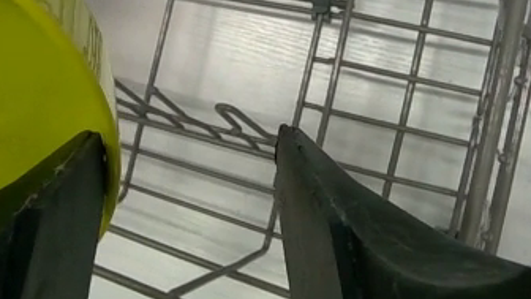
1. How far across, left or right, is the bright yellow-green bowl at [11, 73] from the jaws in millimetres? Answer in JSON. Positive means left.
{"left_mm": 53}
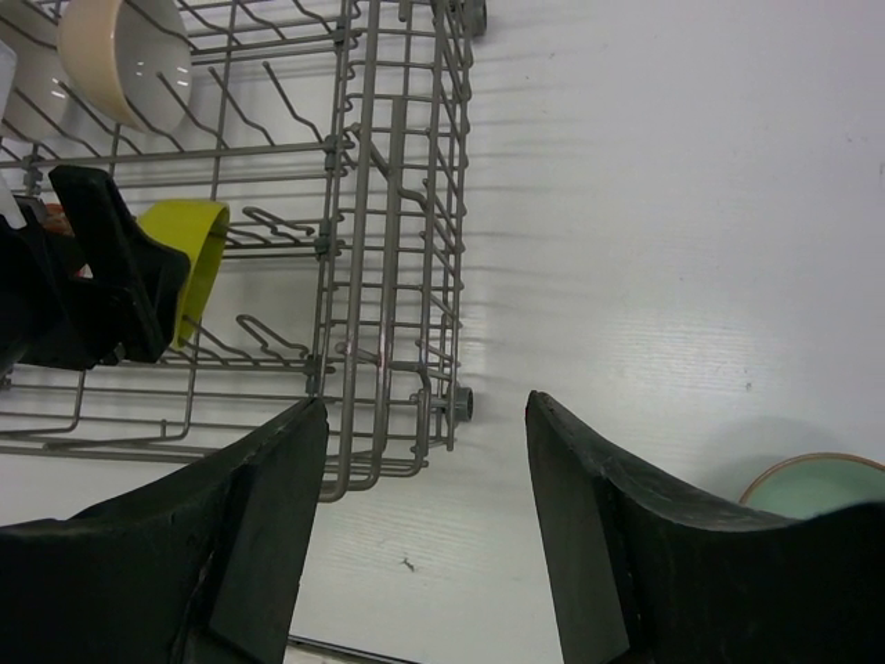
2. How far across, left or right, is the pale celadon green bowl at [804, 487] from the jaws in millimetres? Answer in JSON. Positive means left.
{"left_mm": -256}
